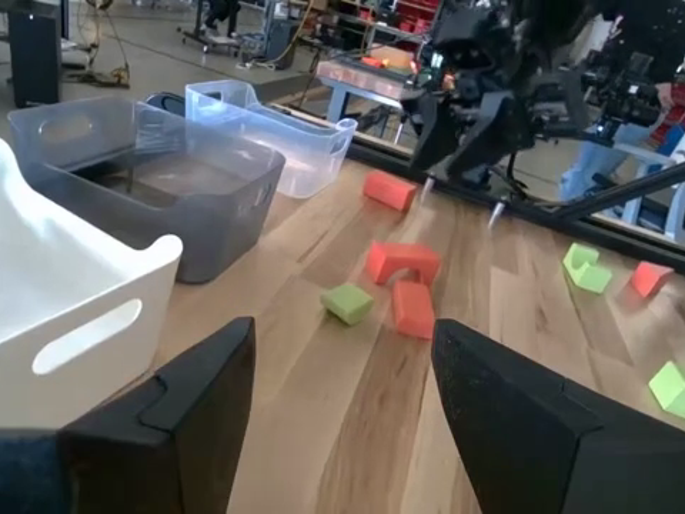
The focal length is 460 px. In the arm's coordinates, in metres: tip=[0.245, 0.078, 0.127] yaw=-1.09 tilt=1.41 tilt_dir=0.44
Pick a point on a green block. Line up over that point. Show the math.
Green block: at (682, 390)
Spot straight below the gripper: below the image
Error right in the image ≈ 0.317 m
Error up in the image ≈ 0.176 m
Image right, in the arm's axes = (cos(yaw), sin(yaw)) = (cos(-1.09), sin(-1.09)) = (0.462, -0.887)
Image up, in the arm's axes = (-sin(yaw), cos(yaw)) = (0.887, 0.462)
Move = error right · image right + error up · image up = 0.317 · (0.462, -0.887) + 0.176 · (0.887, 0.462) = (0.303, -0.200) m
New position = tip + move = (0.245, 0.078) + (0.303, -0.200) = (0.548, -0.122) m
Distance to move = √(0.303² + (-0.200)²) = 0.363 m
Lined up before moving (within 0.02 m)? 0.363 ≥ 0.02, so no
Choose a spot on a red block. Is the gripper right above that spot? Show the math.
Red block: at (394, 256)
Spot straight below the gripper: below the image
Error right in the image ≈ 0.097 m
Error up in the image ≈ 0.289 m
Image right, in the arm's axes = (cos(yaw), sin(yaw)) = (cos(-1.09), sin(-1.09)) = (0.462, -0.887)
Image up, in the arm's axes = (-sin(yaw), cos(yaw)) = (0.887, 0.462)
Move = error right · image right + error up · image up = 0.097 · (0.462, -0.887) + 0.289 · (0.887, 0.462) = (0.301, 0.047) m
New position = tip + move = (0.245, 0.078) + (0.301, 0.047) = (0.546, 0.125) m
Distance to move = √(0.301² + 0.047²) = 0.305 m
Lined up (within 0.02 m)? 0.305 ≥ 0.02, so no
